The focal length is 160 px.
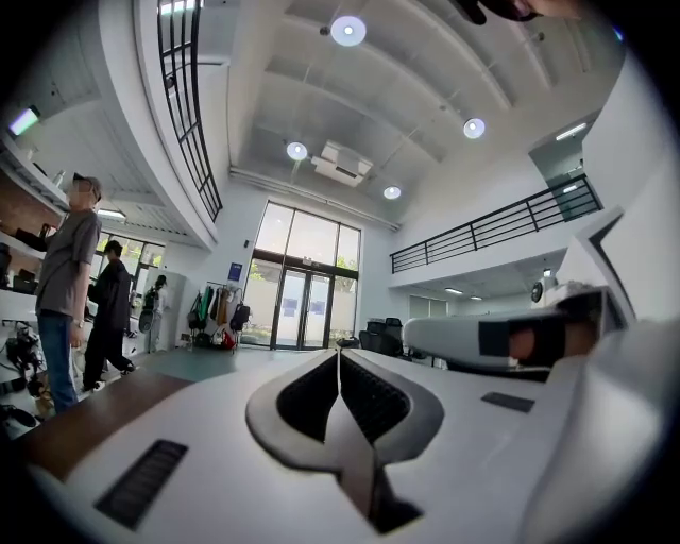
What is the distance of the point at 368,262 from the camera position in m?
5.504

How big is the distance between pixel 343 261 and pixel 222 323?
394.7cm

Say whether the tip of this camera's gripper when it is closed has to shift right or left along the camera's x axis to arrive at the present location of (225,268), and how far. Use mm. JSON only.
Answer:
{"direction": "left", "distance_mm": 2820}

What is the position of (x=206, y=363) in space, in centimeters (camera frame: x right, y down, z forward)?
(-235.9, 168.0, 216.3)

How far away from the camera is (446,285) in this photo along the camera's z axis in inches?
183.44

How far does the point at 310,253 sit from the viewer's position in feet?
16.299

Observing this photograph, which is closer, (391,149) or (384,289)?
(391,149)

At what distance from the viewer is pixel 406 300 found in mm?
5977

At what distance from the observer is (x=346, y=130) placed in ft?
11.659

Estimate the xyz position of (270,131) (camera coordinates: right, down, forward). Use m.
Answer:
(-1.887, -3.922, 3.448)

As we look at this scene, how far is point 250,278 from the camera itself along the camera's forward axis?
13.283 feet

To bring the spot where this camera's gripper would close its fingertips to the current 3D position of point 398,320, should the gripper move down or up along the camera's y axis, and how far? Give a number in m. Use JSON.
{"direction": "down", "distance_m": 0.932}

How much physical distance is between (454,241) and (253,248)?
540.3 cm

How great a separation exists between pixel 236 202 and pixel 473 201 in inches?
255.54

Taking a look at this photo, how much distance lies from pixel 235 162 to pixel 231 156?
210 mm

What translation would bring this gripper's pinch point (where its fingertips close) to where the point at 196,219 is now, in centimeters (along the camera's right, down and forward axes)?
(-266.1, -101.9, 223.8)

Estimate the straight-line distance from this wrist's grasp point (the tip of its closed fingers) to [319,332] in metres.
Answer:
4.897

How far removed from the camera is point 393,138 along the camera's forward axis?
366.5 centimetres

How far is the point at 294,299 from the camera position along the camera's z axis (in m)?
4.516

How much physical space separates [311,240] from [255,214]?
1.889 m

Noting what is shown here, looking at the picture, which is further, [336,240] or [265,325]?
[336,240]

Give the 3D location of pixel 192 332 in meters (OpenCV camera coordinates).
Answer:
(-3.279, 1.388, 2.762)

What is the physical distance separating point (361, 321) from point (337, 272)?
1.767 m

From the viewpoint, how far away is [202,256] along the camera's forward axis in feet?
10.888
